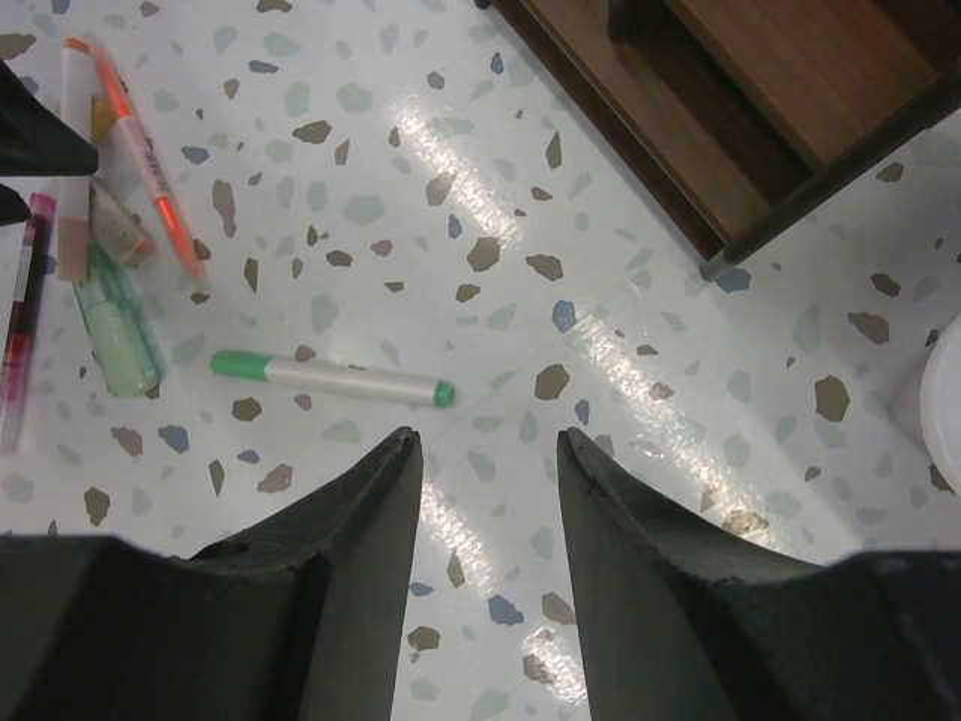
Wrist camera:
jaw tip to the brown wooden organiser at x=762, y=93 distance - 15.2 cm.
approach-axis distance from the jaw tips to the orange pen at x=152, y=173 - 19.0 cm.
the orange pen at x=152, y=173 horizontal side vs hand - Left.
